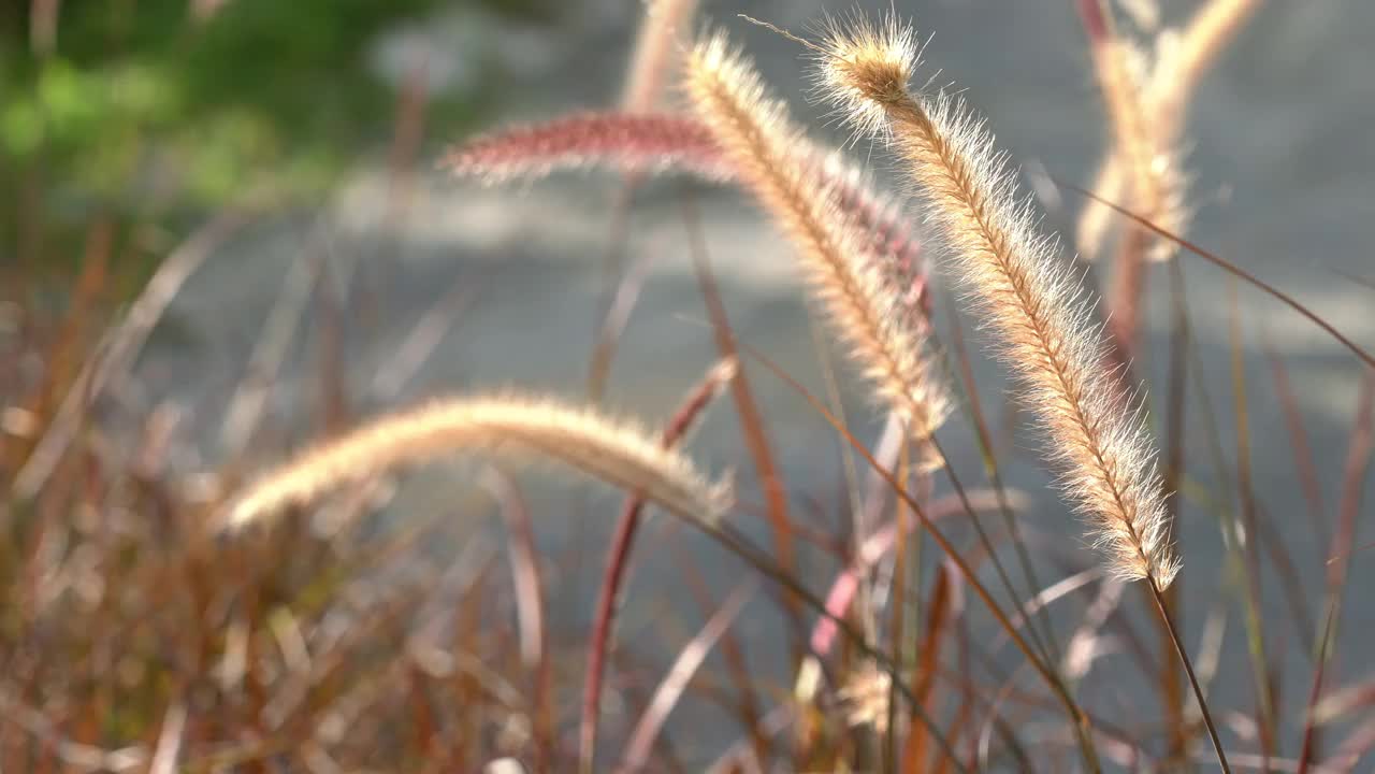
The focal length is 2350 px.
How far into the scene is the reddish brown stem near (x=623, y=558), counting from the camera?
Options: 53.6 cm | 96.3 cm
53.6 cm
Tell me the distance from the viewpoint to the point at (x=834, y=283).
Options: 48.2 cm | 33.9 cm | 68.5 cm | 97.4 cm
48.2 cm
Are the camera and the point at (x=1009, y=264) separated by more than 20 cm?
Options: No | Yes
Yes
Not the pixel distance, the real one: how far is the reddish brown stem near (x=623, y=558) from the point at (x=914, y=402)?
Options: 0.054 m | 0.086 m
0.086 m
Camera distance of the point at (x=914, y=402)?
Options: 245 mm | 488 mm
488 mm
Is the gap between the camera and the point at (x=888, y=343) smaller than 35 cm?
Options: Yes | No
No
